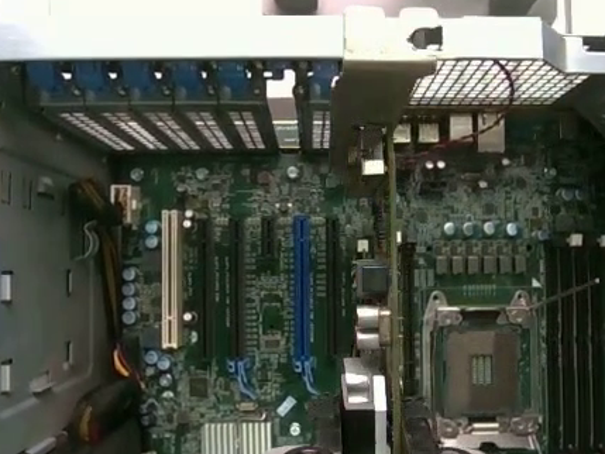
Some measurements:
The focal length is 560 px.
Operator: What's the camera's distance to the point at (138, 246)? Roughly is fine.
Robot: Approximately 0.36 m.
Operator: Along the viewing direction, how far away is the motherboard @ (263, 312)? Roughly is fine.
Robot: Estimated at 0.36 m.
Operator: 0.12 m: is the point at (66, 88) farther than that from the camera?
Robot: Yes.
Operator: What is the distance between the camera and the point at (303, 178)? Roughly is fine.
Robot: I'd say 0.37 m.
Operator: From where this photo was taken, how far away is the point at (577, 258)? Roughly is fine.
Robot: 0.35 m or so.
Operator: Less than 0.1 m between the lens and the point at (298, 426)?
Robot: No.
